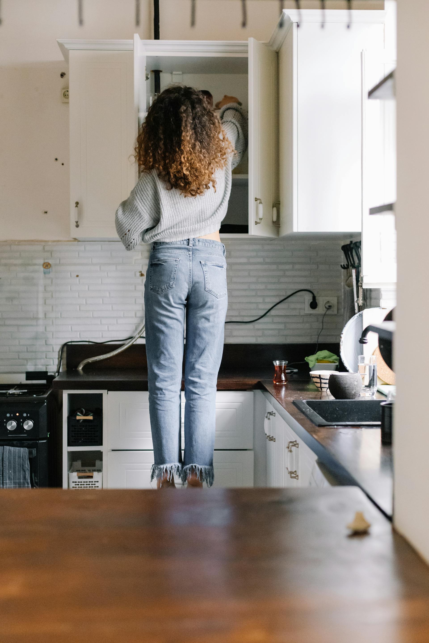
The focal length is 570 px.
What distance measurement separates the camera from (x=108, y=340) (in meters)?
3.08

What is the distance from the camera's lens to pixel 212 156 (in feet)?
7.17

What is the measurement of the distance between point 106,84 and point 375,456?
2.20m

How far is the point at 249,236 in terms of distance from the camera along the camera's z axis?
2674mm

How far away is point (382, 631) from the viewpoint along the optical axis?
19.8 inches

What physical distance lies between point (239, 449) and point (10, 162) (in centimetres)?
193

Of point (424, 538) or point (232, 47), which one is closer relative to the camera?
point (424, 538)

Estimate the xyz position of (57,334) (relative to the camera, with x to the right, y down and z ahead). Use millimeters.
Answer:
(-847, 68, 3082)

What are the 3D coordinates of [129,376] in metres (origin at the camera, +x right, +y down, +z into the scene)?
(-0.40, 0.26, 2.71)

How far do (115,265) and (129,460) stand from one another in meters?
1.06

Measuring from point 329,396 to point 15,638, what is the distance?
172 centimetres

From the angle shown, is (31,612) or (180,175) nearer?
(31,612)

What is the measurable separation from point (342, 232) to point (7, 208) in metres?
1.79

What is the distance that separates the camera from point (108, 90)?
2.69m

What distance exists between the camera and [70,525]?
0.72m

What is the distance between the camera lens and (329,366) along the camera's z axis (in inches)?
99.6

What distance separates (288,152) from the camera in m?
2.44

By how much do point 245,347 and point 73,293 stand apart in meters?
0.98

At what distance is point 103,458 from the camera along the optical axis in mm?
2582

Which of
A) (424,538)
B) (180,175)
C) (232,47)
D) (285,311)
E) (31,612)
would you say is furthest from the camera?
(285,311)

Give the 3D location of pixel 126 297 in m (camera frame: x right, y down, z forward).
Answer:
(-0.47, -0.13, 3.07)

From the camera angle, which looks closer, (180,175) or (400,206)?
(400,206)

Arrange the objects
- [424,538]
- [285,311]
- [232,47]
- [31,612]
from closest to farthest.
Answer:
[31,612] → [424,538] → [232,47] → [285,311]
